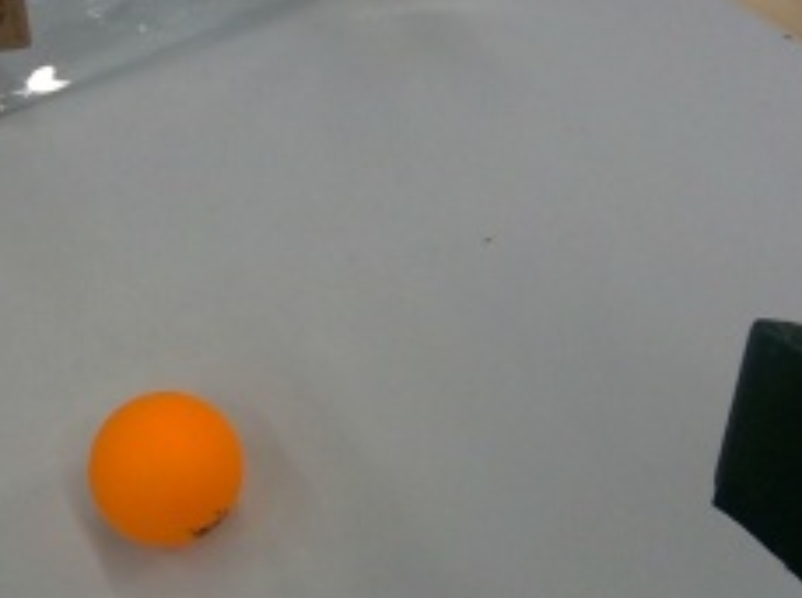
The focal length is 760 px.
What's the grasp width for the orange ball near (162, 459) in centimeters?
3.8cm.
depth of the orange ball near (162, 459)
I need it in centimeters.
18.7cm.
